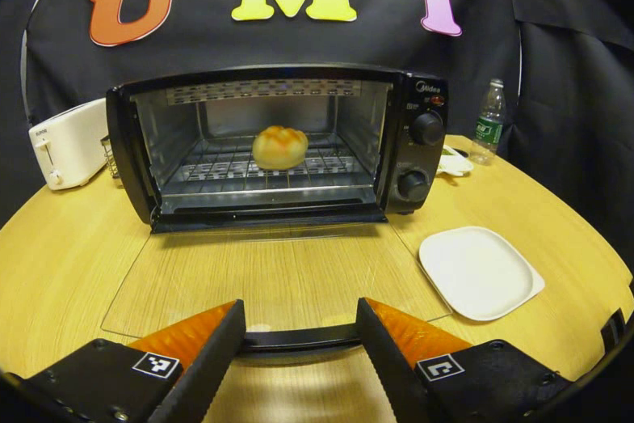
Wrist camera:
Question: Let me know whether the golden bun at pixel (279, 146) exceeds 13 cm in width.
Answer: No.

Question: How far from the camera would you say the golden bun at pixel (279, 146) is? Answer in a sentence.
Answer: The golden bun at pixel (279, 146) sits 28.7 cm from the camera.

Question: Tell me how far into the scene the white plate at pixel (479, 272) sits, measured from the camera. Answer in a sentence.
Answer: The white plate at pixel (479, 272) sits 21.4 cm from the camera.

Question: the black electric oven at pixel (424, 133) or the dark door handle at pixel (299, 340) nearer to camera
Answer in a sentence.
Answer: Of the black electric oven at pixel (424, 133) and the dark door handle at pixel (299, 340), the shallower in depth is the dark door handle.

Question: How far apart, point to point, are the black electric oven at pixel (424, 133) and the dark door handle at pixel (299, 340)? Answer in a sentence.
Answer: Measured in 3D, the distance from the black electric oven at pixel (424, 133) to the dark door handle at pixel (299, 340) is 21.8 cm.

